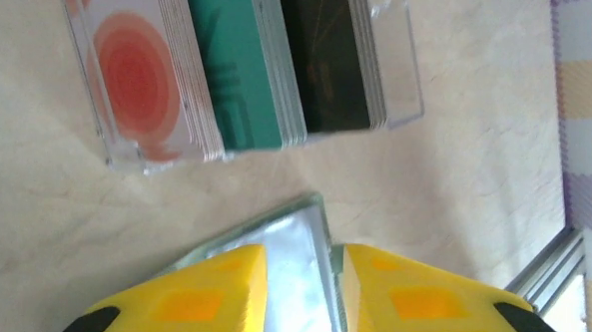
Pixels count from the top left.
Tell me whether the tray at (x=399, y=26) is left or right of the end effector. Right.
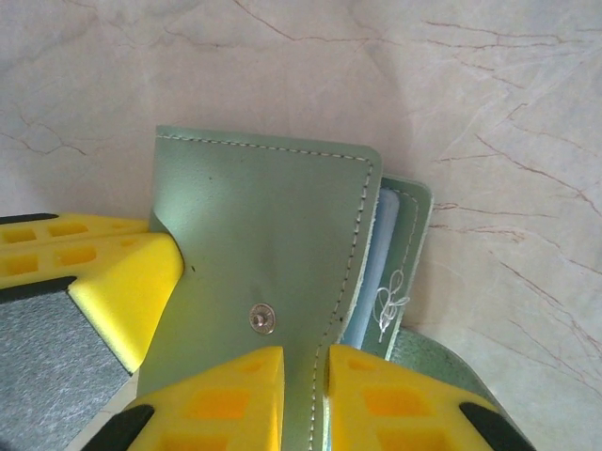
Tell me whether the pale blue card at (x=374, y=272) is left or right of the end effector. Right.
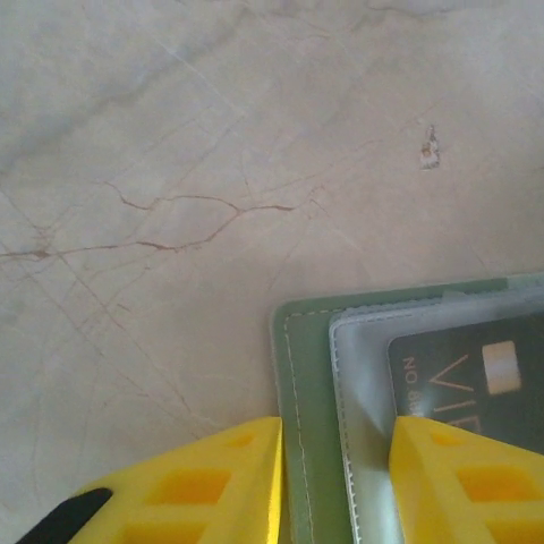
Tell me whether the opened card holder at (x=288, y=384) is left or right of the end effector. Left.
